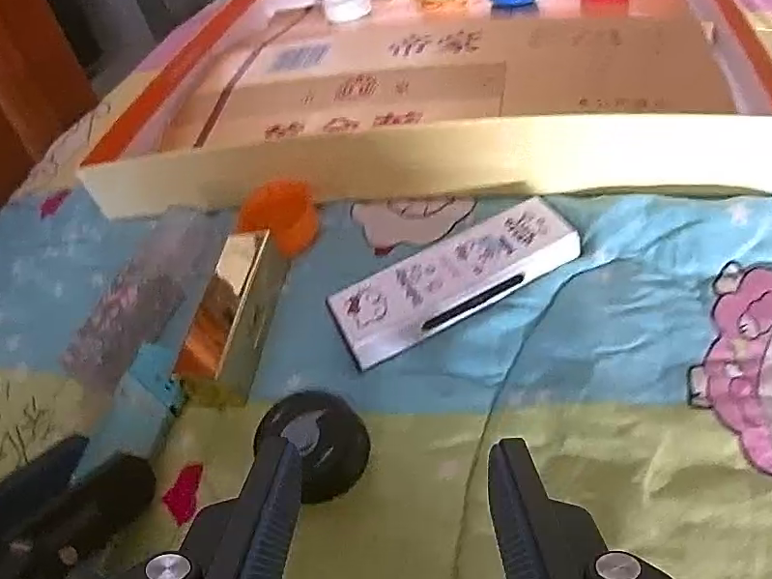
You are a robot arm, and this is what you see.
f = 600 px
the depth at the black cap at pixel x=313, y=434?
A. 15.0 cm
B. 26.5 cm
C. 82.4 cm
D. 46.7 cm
A
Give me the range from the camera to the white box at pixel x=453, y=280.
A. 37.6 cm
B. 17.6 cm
B
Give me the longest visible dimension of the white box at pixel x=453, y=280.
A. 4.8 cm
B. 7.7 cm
B
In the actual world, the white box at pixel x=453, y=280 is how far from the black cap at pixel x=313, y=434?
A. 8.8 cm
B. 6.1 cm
B
